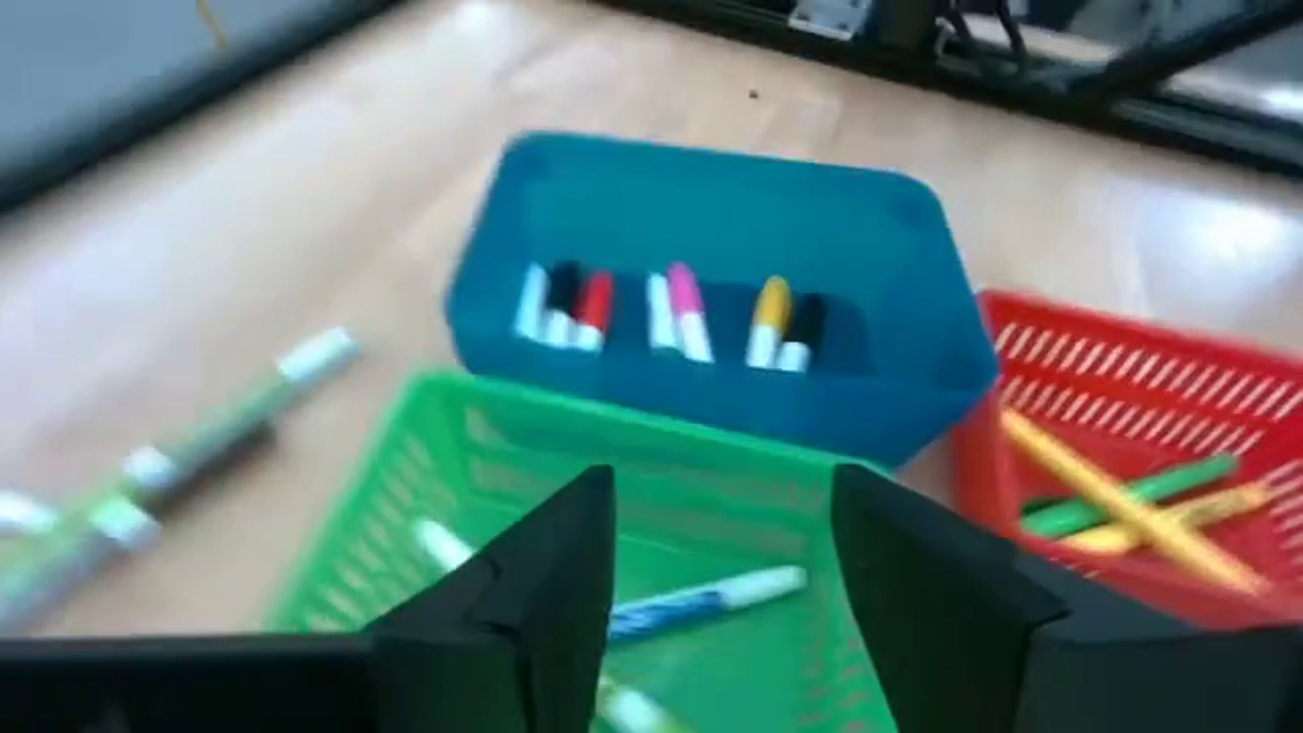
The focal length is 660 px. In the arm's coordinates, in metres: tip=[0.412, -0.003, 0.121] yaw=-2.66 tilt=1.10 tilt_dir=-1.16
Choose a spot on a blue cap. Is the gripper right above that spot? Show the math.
Blue cap: pixel (701, 599)
Where the gripper would land: (638, 698)
Error right in the image ≈ 0.020 m
Error up in the image ≈ 0.031 m
Image right, in the arm's axes = (cos(yaw), sin(yaw)) = (cos(-2.66), sin(-2.66)) = (-0.886, -0.463)
Image up, in the arm's axes = (-sin(yaw), cos(yaw)) = (0.463, -0.886)
Move = error right × image right + error up × image up = 0.020 × (-0.886, -0.463) + 0.031 × (0.463, -0.886) = (-0.003, -0.037) m
New position = tip + move = (0.412, -0.003) + (-0.003, -0.037) = (0.409, -0.040) m
Distance to move = √((-0.003)² + (-0.037)²) = 0.037 m
Lined up (within 0.02 m)? 0.037 ≥ 0.02, so no
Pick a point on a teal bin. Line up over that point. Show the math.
Teal bin: pixel (711, 224)
Where the gripper would land: (638, 698)
Error right in the image ≈ 0.025 m
Error up in the image ≈ 0.193 m
Image right, in the arm's axes = (cos(yaw), sin(yaw)) = (cos(-2.66), sin(-2.66)) = (-0.886, -0.463)
Image up, in the arm's axes = (-sin(yaw), cos(yaw)) = (0.463, -0.886)
Move = error right × image right + error up × image up = 0.025 × (-0.886, -0.463) + 0.193 × (0.463, -0.886) = (0.067, -0.183) m
New position = tip + move = (0.412, -0.003) + (0.067, -0.183) = (0.479, -0.186) m
Distance to move = √(0.067² + (-0.183)²) = 0.195 m
Lined up before moving (within 0.02 m)? 0.195 ≥ 0.02, so no
